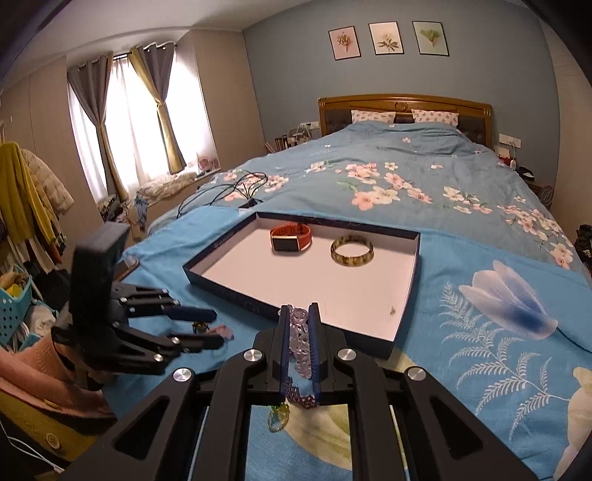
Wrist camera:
<question>camera to the dark blue tray near <370, 302> distance pls
Reply in plain English.</question>
<answer>About 9.6 inches.</answer>
<question>camera to the spot at pixel <134, 257> distance pls
Reply in plain English.</question>
<answer>About 16.5 inches.</answer>
<question>camera to the orange smartwatch near <289, 237> distance pls
Reply in plain English.</question>
<answer>About 13.3 inches.</answer>
<question>camera to the spot at pixel <213, 237> distance pls
Reply in plain English.</question>
<answer>About 16.9 inches.</answer>
<question>camera to the spot at pixel <297, 118> distance pls
Reply in plain English.</question>
<answer>About 93.7 inches.</answer>
<question>camera to the spot at pixel <236, 128> distance pls
Reply in plain English.</question>
<answer>About 94.3 inches.</answer>
